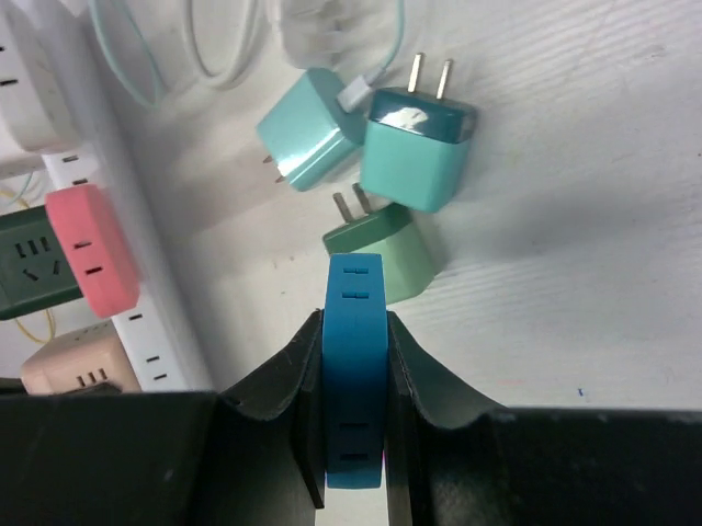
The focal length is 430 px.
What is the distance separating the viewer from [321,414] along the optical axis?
0.112 meters

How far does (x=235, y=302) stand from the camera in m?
0.307

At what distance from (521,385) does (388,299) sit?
3.24 inches

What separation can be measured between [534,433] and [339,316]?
0.281ft

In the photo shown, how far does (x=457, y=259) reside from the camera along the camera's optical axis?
0.213m

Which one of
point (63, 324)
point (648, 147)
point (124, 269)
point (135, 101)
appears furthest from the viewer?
point (63, 324)

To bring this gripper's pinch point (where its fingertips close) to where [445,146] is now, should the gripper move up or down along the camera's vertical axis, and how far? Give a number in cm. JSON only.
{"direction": "up", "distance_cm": 6.7}

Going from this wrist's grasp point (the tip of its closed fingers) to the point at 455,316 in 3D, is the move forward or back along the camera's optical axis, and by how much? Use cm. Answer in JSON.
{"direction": "forward", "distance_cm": 7.5}

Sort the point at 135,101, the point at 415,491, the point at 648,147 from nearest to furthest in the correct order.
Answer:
1. the point at 415,491
2. the point at 648,147
3. the point at 135,101

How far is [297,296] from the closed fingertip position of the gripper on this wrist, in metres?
0.131

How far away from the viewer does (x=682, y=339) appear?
17.7 centimetres

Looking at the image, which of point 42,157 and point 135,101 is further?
point 135,101

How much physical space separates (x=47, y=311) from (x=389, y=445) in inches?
19.83

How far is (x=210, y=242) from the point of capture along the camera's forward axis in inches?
11.74

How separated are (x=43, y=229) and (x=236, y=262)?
0.109 metres

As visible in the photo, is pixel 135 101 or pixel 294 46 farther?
pixel 135 101

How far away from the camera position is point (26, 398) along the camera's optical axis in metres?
0.034

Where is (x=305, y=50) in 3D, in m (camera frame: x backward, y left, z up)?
(-0.197, 0.025, 0.101)

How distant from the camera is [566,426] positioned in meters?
0.032

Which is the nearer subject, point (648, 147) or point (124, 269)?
point (648, 147)

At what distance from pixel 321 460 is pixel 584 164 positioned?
5.84 inches

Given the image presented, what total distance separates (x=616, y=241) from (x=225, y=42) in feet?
0.724

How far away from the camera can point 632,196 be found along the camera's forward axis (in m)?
0.168

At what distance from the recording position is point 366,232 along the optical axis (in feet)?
0.666

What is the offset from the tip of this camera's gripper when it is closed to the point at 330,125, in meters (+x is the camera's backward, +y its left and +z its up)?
(-0.041, 0.011, 0.082)

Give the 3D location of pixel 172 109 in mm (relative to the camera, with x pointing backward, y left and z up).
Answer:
(-272, 119, 102)

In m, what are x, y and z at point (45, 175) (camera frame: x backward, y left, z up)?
(-0.374, 0.276, 0.083)
